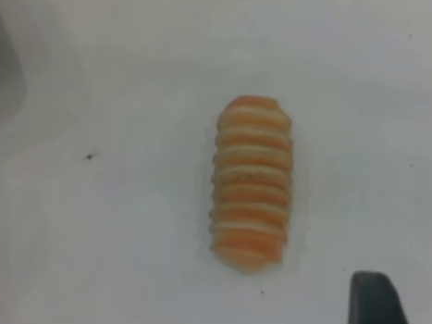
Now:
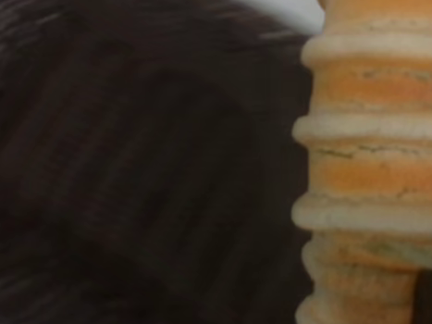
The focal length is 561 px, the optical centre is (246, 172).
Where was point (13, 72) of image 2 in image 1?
out of view
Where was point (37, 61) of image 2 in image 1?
out of view
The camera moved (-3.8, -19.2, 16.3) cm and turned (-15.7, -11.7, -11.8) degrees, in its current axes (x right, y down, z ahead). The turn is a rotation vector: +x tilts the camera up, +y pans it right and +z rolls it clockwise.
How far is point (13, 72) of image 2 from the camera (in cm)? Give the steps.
Same point in image 1: out of view, so can't triangulate
Depth by eye ≈ 35.1 cm
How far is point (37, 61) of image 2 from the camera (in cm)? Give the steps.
Same point in image 1: out of view, so can't triangulate
Depth by eye ≈ 35.0 cm
